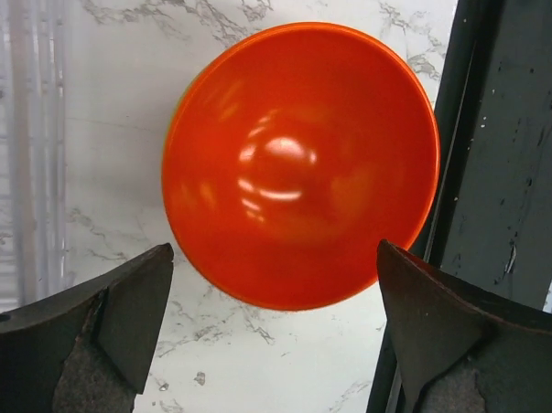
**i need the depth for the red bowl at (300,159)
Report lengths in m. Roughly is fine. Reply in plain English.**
0.19 m.

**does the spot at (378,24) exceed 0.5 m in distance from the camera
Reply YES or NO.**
NO

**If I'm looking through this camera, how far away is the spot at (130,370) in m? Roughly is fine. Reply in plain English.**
I'd say 0.11 m.

